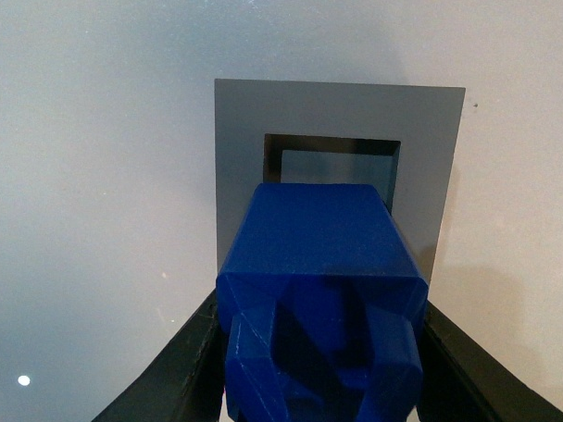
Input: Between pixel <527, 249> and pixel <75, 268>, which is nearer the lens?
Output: Pixel <527, 249>.
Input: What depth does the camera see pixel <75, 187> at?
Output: 23.6 cm.
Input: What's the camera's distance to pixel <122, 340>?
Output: 26.0 cm.
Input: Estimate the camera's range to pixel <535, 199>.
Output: 20.5 cm.
